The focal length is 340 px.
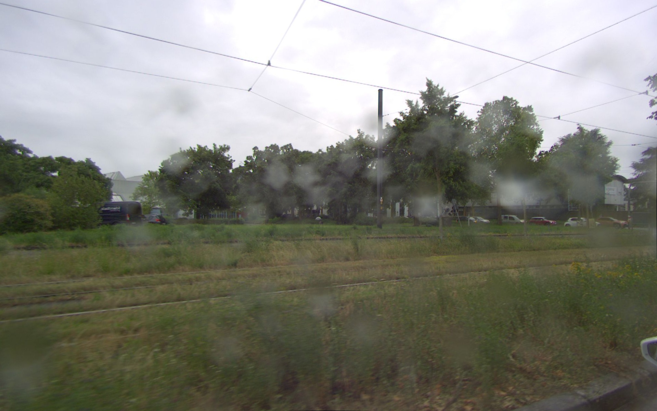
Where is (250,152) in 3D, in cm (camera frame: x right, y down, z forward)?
(-955, -634, 4022)

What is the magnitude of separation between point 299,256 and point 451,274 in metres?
5.04

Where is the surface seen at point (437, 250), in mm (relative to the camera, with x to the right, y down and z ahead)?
(4169, 1621, 13236)

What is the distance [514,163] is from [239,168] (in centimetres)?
2810

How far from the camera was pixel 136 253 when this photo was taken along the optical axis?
991cm

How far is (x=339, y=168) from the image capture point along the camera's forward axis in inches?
1539

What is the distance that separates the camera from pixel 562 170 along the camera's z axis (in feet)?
66.9

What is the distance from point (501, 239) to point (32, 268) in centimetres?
1780

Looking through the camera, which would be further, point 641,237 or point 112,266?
point 641,237

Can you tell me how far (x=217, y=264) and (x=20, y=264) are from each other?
14.9ft

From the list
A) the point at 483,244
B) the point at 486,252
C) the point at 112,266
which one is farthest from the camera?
the point at 483,244

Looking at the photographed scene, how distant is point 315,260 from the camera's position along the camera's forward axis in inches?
404

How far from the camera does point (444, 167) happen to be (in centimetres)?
1566

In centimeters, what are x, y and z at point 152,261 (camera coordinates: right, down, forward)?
(-484, 138, 912)

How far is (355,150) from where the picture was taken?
4266 cm

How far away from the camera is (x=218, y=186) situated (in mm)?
39185

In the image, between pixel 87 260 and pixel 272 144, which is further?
pixel 272 144

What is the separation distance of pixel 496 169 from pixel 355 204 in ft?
141

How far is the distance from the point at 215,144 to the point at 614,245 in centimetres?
3865

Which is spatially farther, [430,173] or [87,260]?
[430,173]

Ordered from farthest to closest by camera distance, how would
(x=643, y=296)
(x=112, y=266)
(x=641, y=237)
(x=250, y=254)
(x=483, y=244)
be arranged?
(x=641, y=237)
(x=483, y=244)
(x=250, y=254)
(x=112, y=266)
(x=643, y=296)

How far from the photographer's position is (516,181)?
18.1 m

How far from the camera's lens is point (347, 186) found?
37742mm
